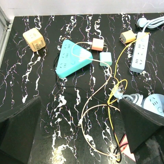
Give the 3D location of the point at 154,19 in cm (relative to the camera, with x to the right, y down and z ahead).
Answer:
(30.3, -26.3, 55.3)

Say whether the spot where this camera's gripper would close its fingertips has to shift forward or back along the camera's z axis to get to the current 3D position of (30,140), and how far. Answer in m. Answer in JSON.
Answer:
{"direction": "back", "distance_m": 0.032}

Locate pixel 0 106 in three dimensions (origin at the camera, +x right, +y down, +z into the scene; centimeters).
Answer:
(-26.4, 7.9, 42.9)

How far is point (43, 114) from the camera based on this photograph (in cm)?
41.5

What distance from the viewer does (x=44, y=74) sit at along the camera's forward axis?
47.8 cm

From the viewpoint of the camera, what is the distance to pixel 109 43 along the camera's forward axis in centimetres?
53.6

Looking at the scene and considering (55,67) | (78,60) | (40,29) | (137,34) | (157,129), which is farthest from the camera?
(40,29)

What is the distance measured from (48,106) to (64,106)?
0.173 feet

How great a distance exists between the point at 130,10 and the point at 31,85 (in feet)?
1.767

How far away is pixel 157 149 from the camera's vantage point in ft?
0.254

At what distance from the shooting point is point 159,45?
0.528 meters

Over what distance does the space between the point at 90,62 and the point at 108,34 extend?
0.541 ft

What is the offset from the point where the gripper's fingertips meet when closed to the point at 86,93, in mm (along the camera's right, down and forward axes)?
(16, 18, 295)

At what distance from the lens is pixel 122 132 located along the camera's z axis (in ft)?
1.276

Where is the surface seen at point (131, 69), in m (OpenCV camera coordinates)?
(0.176, -0.044, 0.469)

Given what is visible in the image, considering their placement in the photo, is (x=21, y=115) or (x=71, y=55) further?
(x=71, y=55)

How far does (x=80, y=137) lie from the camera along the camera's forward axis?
1.265ft

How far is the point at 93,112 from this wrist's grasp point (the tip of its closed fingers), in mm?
280

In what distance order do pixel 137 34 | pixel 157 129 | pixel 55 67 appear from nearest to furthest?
pixel 157 129 → pixel 55 67 → pixel 137 34

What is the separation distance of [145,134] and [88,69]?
0.402 meters

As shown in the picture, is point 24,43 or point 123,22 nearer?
point 24,43

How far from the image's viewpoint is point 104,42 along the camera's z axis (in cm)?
53.8

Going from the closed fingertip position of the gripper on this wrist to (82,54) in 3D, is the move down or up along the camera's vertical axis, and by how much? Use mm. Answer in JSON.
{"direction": "up", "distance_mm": 114}

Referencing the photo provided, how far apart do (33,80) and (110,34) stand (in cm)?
36.0

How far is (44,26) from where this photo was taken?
58.4 centimetres

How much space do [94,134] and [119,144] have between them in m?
0.075

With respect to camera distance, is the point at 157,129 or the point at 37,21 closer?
the point at 157,129
